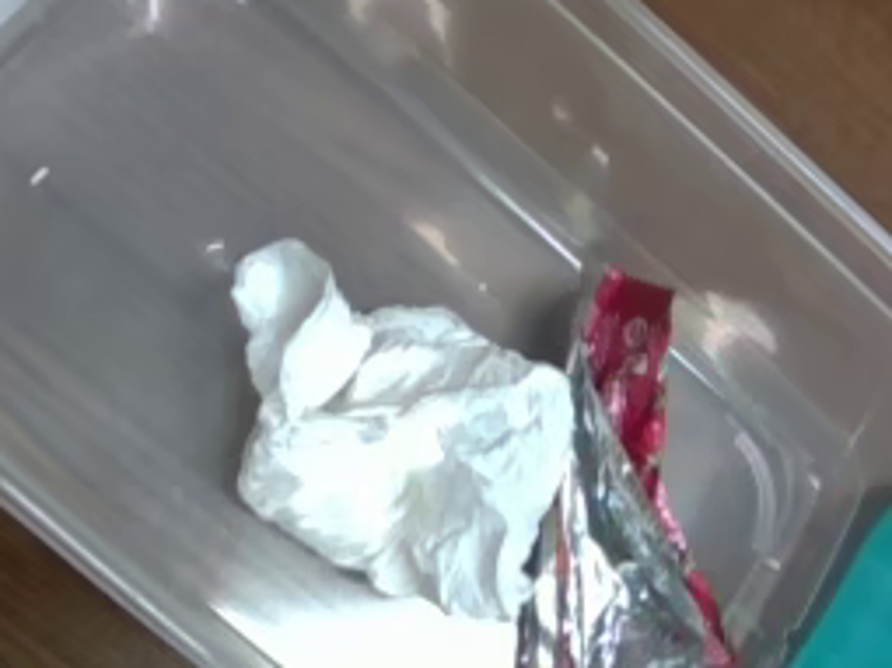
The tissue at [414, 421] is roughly 3.6 inches across.
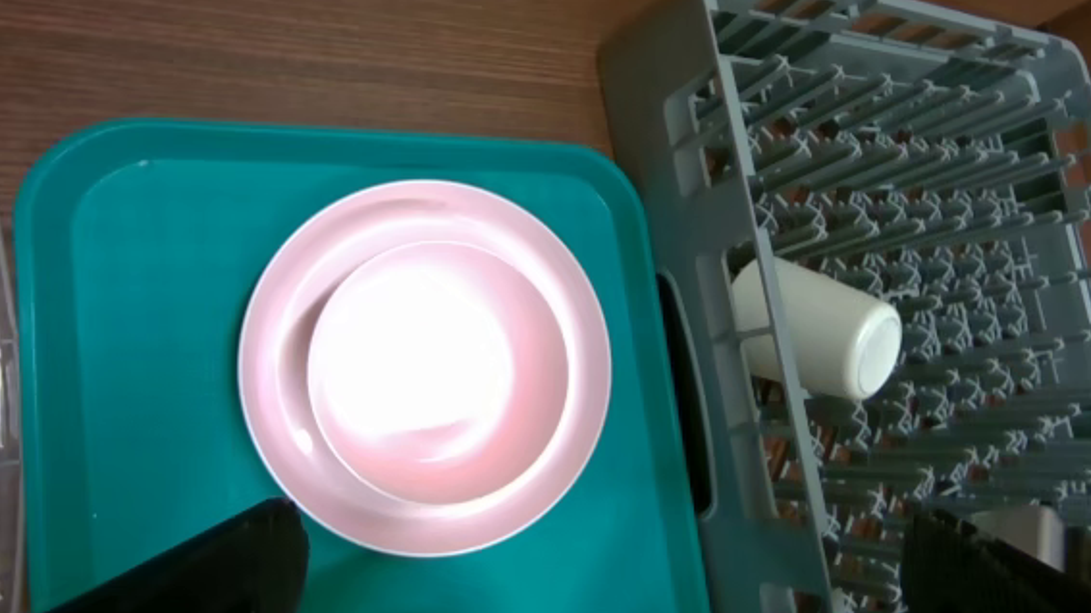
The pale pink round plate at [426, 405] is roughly 7.2 inches across.
